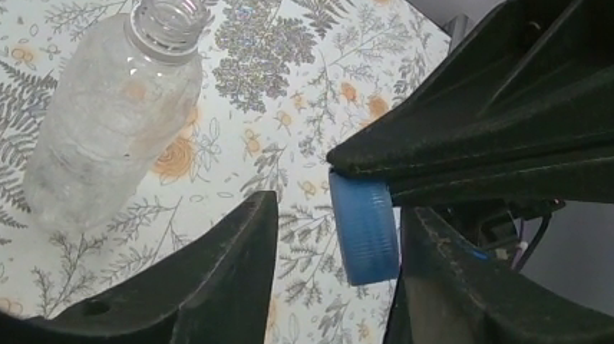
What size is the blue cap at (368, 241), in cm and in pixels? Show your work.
True span ≈ 2.5 cm
Edges: (358, 180), (375, 281)
Span in pixels = √((375 - 358)² + (281 - 180)²) = 102 px
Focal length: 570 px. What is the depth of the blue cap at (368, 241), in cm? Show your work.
Depth = focal length × true span / span in pixels = 570 × 2.5 / 102 = 14.0 cm
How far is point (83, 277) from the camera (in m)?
0.363
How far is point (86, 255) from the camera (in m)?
0.370
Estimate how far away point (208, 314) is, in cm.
8.2
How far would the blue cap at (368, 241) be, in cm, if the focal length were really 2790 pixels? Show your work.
Depth = focal length × true span / span in pixels = 2790 × 2.5 / 102 = 68.4 cm
